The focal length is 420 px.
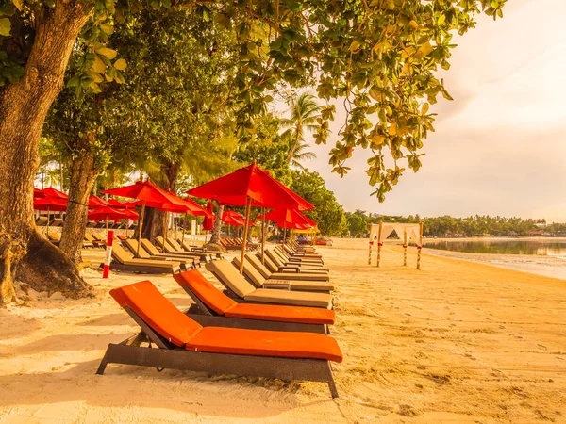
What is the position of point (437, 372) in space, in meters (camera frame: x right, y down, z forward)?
(1.59, 1.65, 4.35)

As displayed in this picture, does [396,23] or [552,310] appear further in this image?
[552,310]

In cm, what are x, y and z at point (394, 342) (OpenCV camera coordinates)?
(146, 171, 553)

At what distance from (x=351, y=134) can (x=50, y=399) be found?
10.0 feet

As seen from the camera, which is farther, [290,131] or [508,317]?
[290,131]

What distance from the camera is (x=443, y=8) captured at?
345 centimetres

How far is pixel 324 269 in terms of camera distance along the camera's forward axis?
35.3 feet

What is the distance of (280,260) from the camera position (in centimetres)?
1233

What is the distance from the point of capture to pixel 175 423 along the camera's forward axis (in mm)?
2855

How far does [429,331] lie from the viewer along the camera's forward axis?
6328 millimetres

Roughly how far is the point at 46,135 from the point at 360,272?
1185 cm

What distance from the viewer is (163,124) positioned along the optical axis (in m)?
10.8

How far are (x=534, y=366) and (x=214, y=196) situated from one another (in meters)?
5.13

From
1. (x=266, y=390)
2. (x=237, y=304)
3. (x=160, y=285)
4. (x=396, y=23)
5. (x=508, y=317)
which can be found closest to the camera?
(x=396, y=23)

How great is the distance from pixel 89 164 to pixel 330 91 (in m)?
8.11

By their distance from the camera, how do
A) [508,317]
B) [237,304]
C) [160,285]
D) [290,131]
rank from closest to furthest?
1. [237,304]
2. [508,317]
3. [160,285]
4. [290,131]

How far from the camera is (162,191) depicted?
1243 cm

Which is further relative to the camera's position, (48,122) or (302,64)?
(48,122)

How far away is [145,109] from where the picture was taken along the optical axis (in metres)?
10.4

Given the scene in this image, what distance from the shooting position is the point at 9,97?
19.5 ft

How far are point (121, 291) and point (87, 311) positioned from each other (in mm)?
3032

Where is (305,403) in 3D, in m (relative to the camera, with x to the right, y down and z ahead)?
(0.17, 1.51, 3.32)

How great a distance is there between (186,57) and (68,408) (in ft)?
29.9
